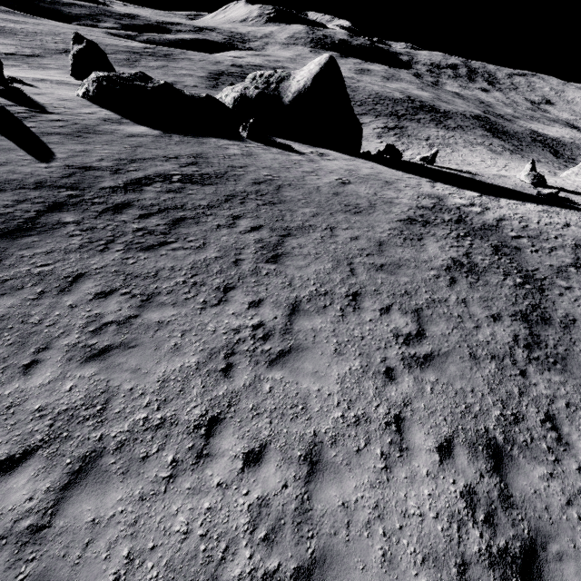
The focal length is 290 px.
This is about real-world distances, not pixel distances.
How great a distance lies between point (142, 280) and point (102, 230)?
3.00m

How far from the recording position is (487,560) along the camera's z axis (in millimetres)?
4984

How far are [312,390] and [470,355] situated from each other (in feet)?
16.6

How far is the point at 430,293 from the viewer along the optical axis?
10.3m

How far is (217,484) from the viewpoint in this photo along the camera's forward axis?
518 centimetres

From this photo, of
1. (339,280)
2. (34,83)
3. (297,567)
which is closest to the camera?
(297,567)

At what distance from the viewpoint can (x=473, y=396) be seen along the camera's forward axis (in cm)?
745

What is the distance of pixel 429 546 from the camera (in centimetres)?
501

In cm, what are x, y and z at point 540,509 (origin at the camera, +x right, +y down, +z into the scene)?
(492, 431, 571)

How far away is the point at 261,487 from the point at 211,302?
478cm

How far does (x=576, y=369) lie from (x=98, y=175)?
18.5m

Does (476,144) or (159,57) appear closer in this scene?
(476,144)

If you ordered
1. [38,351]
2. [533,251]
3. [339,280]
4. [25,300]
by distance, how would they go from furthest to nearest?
[533,251], [339,280], [25,300], [38,351]

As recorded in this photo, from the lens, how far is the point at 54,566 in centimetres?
415

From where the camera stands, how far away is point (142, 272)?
872cm

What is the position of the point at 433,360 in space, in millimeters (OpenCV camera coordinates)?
(3991, 1964, 8109)

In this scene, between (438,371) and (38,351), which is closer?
(38,351)

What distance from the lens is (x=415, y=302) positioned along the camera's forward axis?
9.84 meters

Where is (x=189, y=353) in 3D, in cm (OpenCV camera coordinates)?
(-245, 153, 704)

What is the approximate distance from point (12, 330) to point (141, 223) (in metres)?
5.11

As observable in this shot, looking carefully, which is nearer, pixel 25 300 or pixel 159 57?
pixel 25 300

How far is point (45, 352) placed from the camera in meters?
6.46

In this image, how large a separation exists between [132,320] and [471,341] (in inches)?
384
